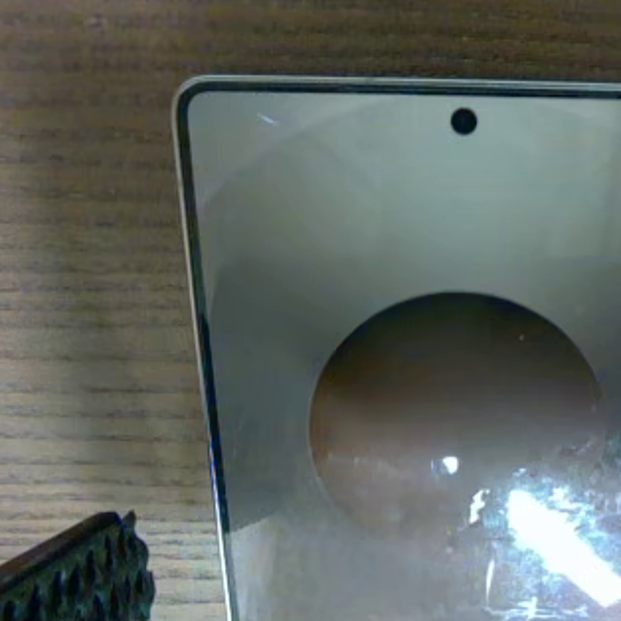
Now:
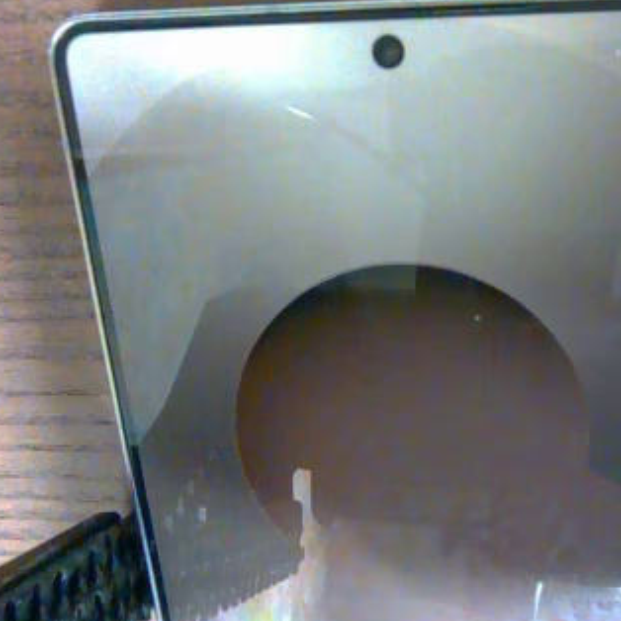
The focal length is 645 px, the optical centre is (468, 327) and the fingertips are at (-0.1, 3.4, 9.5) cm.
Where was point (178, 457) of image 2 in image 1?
[255, 449]
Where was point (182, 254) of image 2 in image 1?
[272, 276]
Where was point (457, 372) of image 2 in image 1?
[500, 382]
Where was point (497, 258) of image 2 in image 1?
[540, 291]
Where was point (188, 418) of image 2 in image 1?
[266, 415]
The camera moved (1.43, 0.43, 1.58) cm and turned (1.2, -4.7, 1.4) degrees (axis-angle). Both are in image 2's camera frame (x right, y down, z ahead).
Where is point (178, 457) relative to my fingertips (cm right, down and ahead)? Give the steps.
Match in image 1: (255, 449)
Lens distortion: small
With the camera's turn undone = (255, 449) rotated by (-1.2, 4.7, -1.4) degrees = (315, 465)
Disparity in x = 315 - 178 = 137 px
Pixels from centre = 315 - 468 = -153 px
Depth = (focal length * move right - pixels from centre * move ahead) / disparity = (645 * 1.43 - (-153) * 1.58) / 137 = (922.35 - (-241.74)) / 137 = 1164.09 / 137 = 8.5 cm
Right of the camera = (x - centre x) * depth / focal length = (178 - 468) * 8.5 / 645 = -3.8 cm
Down from the camera = (y - centre y) * depth / focal length = (457 - 327) * 8.5 / 645 = 1.7 cm
Offset = (right, down, depth) - fingertips = (-3.8, 1.7, 8.5) - (-0.1, 3.4, 9.5) = (-3.7, -1.7, -1.0) cm
Between the fingers? no
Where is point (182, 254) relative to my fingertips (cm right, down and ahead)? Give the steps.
Match in image 1: (272, 276)
Lens distortion: small
With the camera's turn undone = (272, 276) rotated by (-1.2, 4.7, -1.4) degrees = (328, 295)
Disparity in x = 328 - 182 = 146 px
Pixels from centre = 328 - 468 = -140 px
Depth = (focal length * move right - pixels from centre * move ahead) / disparity = (645 * 1.43 - (-140) * 1.58) / 146 = (922.35 - (-221.2)) / 146 = 1143.55 / 146 = 7.8 cm
Right of the camera = (x - centre x) * depth / focal length = (182 - 468) * 7.8 / 645 = -3.5 cm
Down from the camera = (y - centre y) * depth / focal length = (254 - 327) * 7.8 / 645 = -0.9 cm
Offset = (right, down, depth) - fingertips = (-3.5, -0.9, 7.8) - (-0.1, 3.4, 9.5) = (-3.4, -4.3, -1.7) cm
Between the fingers? no
